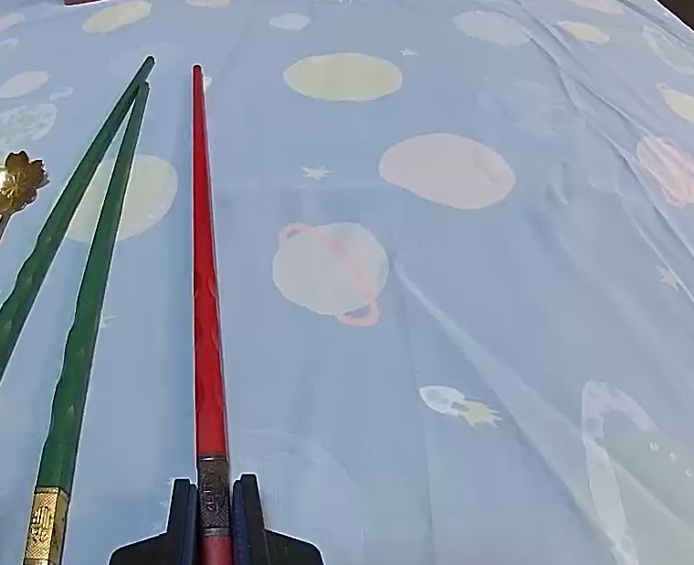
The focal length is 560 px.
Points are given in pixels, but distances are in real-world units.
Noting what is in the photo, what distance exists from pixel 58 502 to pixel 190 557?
50mm

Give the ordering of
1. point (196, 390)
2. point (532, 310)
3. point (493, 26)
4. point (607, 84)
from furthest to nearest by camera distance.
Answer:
1. point (493, 26)
2. point (607, 84)
3. point (532, 310)
4. point (196, 390)

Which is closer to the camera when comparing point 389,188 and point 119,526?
point 119,526

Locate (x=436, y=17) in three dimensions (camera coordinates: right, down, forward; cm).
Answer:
(6.0, -15.5, 30.8)

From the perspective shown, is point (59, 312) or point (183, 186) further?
point (183, 186)

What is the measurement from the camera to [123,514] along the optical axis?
0.375ft

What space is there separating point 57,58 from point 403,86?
19.9 centimetres

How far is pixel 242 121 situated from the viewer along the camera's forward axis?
8.81 inches

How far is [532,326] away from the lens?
0.155 metres

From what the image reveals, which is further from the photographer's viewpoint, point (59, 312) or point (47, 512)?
point (59, 312)

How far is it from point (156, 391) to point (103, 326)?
29 millimetres

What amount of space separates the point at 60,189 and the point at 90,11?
219 mm

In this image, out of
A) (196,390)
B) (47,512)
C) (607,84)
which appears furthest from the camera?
(607,84)

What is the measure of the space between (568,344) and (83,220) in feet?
0.532

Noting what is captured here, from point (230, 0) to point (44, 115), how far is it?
6.00 inches

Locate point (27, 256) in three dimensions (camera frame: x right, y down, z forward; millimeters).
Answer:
(-107, -11, 171)

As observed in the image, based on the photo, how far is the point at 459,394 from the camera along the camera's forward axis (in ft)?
0.460

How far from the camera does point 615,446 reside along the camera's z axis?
130mm

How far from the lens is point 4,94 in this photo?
0.847ft

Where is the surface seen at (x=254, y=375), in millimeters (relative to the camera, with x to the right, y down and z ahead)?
(-24, 24, 142)

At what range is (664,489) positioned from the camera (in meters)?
0.122

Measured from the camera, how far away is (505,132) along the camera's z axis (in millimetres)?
222

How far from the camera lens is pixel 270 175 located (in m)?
0.198
